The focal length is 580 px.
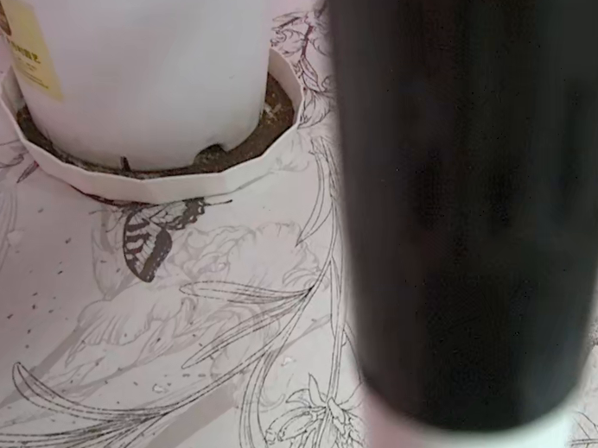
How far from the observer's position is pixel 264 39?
35.1cm

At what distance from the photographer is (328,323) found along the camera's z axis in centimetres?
30.3

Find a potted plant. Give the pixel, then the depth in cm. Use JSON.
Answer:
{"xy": [119, 2], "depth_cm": 28.2}

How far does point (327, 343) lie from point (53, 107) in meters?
0.179

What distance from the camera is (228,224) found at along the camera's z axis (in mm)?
345

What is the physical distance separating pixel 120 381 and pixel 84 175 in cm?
11.0

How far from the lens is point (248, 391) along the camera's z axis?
279 millimetres

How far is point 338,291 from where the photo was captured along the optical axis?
0.317 meters

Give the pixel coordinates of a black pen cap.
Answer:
(473,155)

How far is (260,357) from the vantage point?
0.290 metres

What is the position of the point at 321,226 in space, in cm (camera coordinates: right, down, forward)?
(1.5, 0.1, 34.7)

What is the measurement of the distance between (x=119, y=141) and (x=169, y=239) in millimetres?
56

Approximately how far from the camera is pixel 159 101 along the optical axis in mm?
327

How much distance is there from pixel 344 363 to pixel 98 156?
171 millimetres

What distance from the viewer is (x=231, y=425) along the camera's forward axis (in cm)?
26.8

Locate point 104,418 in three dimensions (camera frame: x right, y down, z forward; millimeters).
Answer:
(-75, 74, 269)
